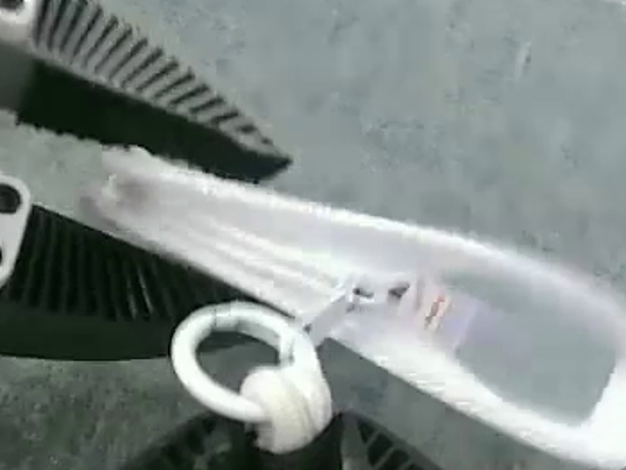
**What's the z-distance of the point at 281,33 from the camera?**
19.4 inches.

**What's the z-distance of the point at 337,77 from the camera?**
18.9 inches.

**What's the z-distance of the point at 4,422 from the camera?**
12.0 inches.

